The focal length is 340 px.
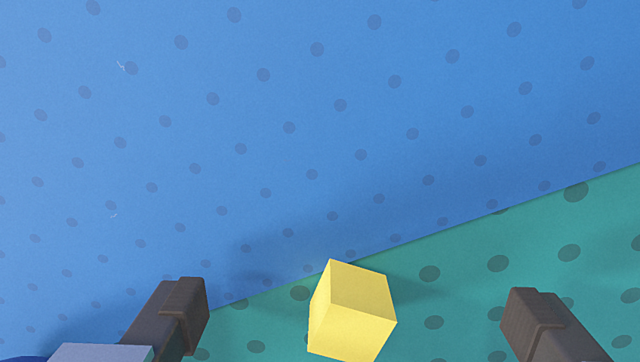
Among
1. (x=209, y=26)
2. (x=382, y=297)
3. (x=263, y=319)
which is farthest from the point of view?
(x=263, y=319)

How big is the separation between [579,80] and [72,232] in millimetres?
177

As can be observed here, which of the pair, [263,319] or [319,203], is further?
[263,319]

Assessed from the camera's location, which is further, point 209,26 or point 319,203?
point 319,203

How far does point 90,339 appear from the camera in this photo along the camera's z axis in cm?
14.6

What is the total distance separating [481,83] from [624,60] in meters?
0.040

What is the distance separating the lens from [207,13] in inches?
3.70

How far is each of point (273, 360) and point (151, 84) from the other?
0.125 m

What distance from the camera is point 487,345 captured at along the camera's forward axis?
0.147m

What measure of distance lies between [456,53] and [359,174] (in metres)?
0.046

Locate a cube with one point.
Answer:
(350,314)

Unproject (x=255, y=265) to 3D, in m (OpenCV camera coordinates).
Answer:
(-0.025, 0.032, 0.129)

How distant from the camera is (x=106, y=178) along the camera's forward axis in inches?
4.53

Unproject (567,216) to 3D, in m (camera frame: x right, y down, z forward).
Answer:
(0.089, 0.013, 0.120)

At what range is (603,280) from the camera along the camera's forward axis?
132 mm

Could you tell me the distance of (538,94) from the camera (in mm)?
102

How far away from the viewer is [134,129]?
10.8 centimetres

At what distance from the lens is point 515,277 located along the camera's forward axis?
5.18 inches
